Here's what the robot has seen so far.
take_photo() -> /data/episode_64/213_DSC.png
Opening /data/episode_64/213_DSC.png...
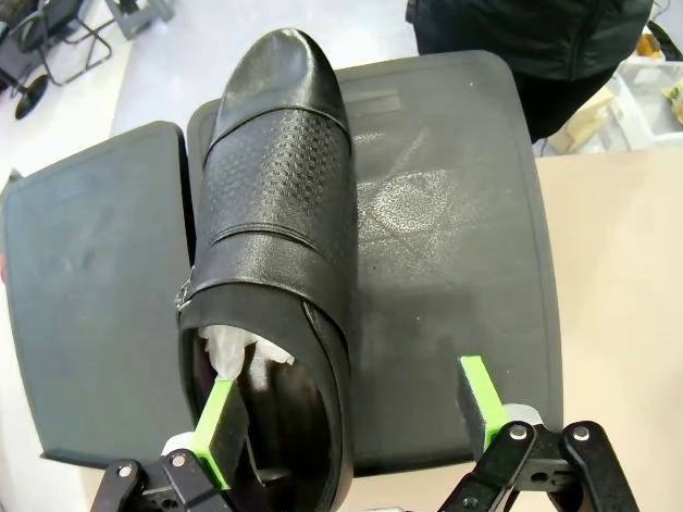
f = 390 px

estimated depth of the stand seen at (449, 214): 222 mm
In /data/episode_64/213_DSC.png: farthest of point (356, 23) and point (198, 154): point (356, 23)
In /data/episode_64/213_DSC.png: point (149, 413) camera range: 244 mm
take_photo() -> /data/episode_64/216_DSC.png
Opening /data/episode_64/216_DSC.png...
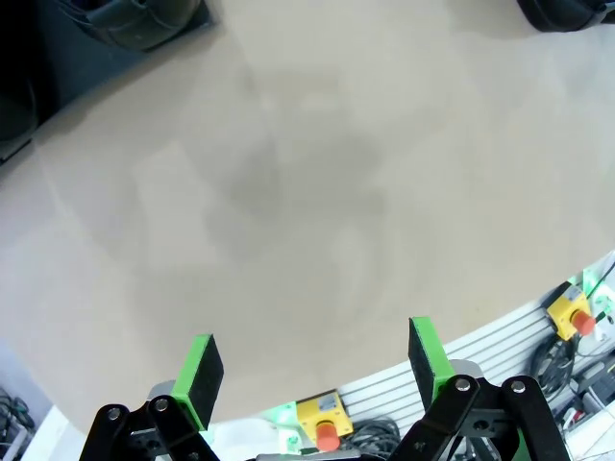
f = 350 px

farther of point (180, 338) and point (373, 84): point (180, 338)
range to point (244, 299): 340 mm
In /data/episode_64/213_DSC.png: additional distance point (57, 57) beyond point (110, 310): 1738 mm
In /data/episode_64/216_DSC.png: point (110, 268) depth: 319 mm
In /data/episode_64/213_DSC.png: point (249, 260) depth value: 143 mm
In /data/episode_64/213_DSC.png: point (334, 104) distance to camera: 194 mm
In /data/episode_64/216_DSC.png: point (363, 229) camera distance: 326 mm
